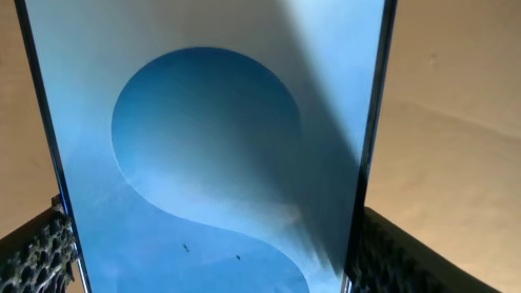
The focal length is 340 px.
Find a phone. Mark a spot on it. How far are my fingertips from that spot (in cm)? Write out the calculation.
Where the fingertips would meet: pixel (210, 224), depth ~ 9.5 cm
Phone: pixel (205, 19), depth ~ 7.2 cm
Ahead = object depth - fingertip depth = 7.2 - 9.5 = -2.3 cm
Right of the fingertips ~ -0.1 cm
Down from the fingertips ~ -5.1 cm
Total distance = sqrt(ahead**2 + right**2 + down**2) = sqrt((-2.3)**2 + (-0.1)**2 + (-5.1)**2) = 5.6 cm
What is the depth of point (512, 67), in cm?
73.6
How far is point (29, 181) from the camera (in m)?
0.24
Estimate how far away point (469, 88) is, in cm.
77.4
